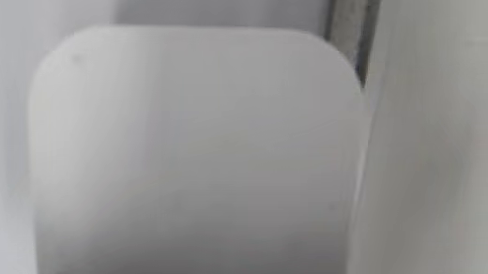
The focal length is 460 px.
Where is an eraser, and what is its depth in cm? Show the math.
Location: (193, 177)
Endpoints: (36, 233), (347, 233)
Size in pixels = 347 − 36 = 311 px
Actual size ≈ 5.9 cm
Distance = focal length × actual size / size in pixels = 460 × 5.9 / 311 = 8.7 cm
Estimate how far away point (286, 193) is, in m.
0.084
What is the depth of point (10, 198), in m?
0.151
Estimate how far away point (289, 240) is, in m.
0.086
